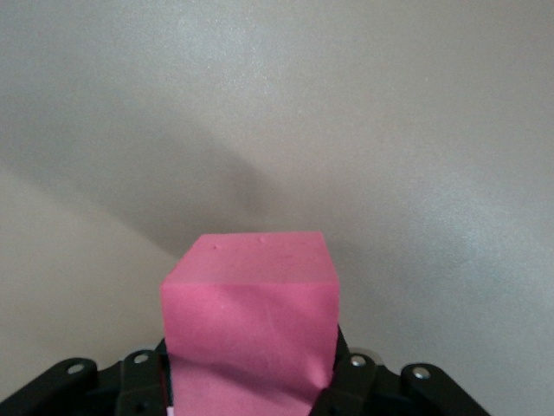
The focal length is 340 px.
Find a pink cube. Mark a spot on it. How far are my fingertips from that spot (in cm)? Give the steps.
Where the fingertips would meet: pixel (258, 338), depth: about 16.4 cm
Pink cube: pixel (251, 299), depth: about 11.0 cm
Ahead = object depth - fingertip depth = 11.0 - 16.4 = -5.4 cm
Right of the fingertips: about 0.1 cm
Down from the fingertips: about -3.3 cm
Straight-line distance = sqrt(ahead^2 + right^2 + down^2) = sqrt((-5.4)^2 + 0.1^2 + (-3.3)^2) = 6.3 cm
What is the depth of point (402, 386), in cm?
10.6
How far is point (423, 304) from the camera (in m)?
0.238
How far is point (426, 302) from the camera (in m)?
0.237
